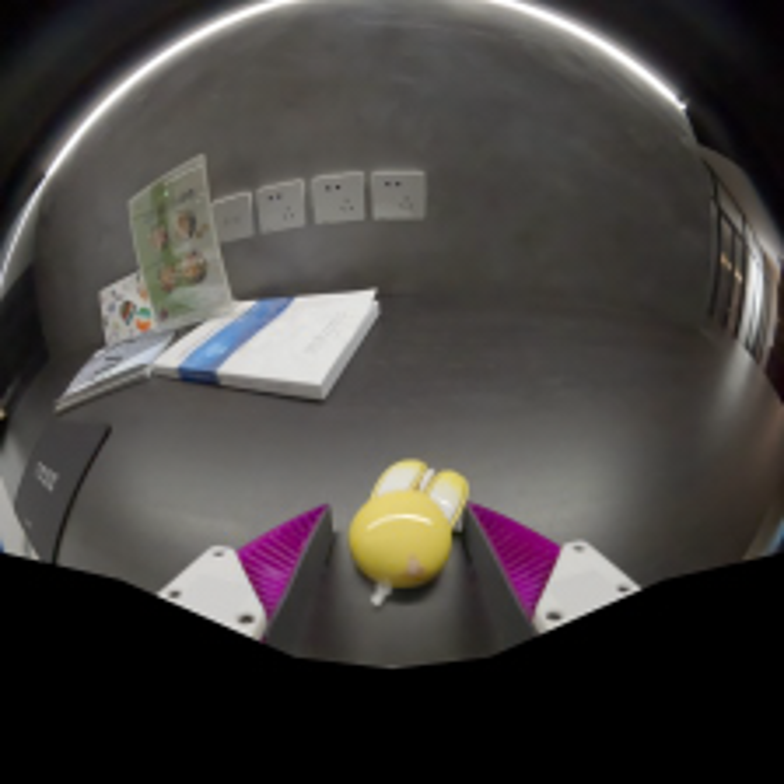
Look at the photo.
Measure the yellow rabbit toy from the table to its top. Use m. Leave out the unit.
0.052
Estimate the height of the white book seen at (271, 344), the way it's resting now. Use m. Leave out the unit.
0.034
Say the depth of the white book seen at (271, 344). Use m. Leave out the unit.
0.359
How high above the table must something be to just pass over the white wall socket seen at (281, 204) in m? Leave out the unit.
0.231
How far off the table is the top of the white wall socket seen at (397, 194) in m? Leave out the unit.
0.226
